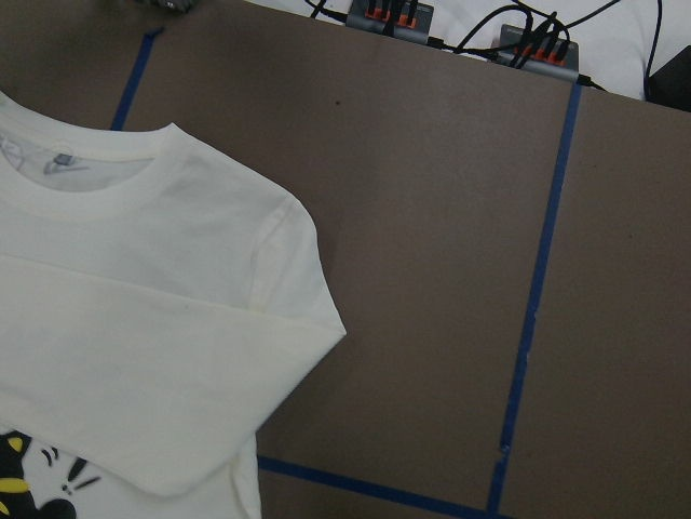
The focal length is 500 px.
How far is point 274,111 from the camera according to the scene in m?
0.456

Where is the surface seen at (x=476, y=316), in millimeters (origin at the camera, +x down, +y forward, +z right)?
(50, 431, 112)

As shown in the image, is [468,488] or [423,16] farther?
[423,16]

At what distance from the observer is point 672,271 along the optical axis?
446mm

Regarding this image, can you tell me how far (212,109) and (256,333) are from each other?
20.6cm

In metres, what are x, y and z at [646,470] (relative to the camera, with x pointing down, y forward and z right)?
(0.177, 0.413, 0.249)

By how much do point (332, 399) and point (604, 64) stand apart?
0.507m

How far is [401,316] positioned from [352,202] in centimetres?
10.9

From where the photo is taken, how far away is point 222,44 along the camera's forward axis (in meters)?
0.465

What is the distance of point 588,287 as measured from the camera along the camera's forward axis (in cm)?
44.0

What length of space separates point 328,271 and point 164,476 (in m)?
0.205

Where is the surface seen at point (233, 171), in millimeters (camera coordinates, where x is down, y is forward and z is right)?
(-77, 443, -100)

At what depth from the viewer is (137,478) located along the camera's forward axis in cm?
38.4

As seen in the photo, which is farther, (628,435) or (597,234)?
(597,234)

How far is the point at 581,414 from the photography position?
41.9 centimetres

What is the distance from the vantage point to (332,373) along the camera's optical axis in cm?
41.7

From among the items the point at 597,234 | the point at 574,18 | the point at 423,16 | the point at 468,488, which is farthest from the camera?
the point at 574,18

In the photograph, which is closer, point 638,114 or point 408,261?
point 408,261

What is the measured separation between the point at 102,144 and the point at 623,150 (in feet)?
1.560

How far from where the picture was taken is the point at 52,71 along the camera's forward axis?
0.453 metres

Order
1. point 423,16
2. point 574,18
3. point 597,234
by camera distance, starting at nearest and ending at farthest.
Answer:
point 597,234
point 423,16
point 574,18

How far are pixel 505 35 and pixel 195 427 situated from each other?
0.524 meters

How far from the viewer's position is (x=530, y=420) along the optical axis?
417 millimetres
